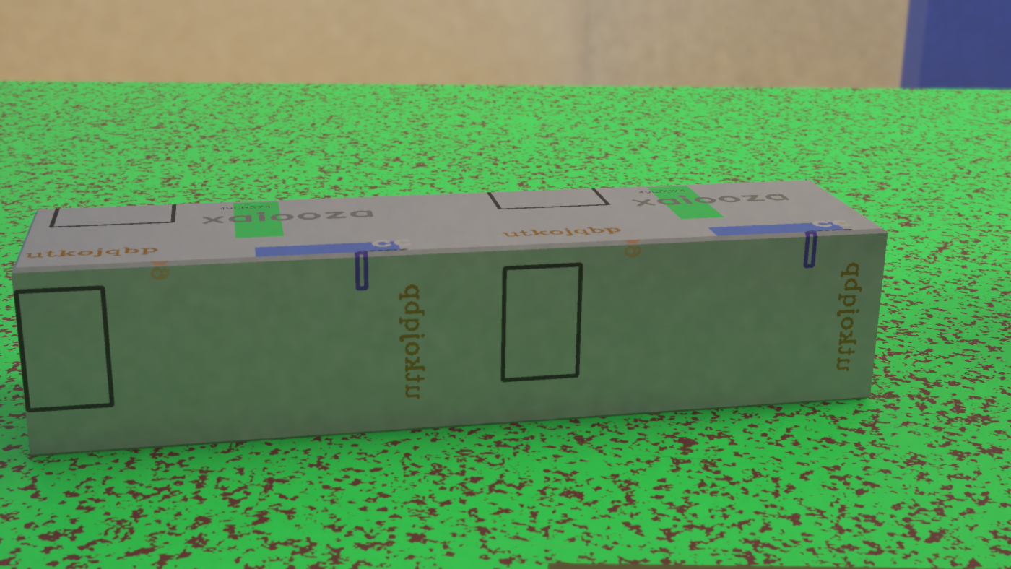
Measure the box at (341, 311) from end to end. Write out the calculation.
Actual size: about 17.7 cm
Edge pixels: (17, 334), (882, 274)
Apparent size = sqrt((882 - 17)^2 + (334 - 274)^2) = 867 px
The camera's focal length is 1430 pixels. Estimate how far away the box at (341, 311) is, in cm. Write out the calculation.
Depth = focal length * actual size / apparent size = 1430 * 17.7 / 867 = 29.2 cm
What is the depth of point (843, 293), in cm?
30.5
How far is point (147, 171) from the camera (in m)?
0.491
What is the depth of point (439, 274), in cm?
28.6
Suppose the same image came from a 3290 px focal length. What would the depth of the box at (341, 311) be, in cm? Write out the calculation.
Depth = focal length * actual size / apparent size = 3290 * 17.7 / 867 = 67.2 cm
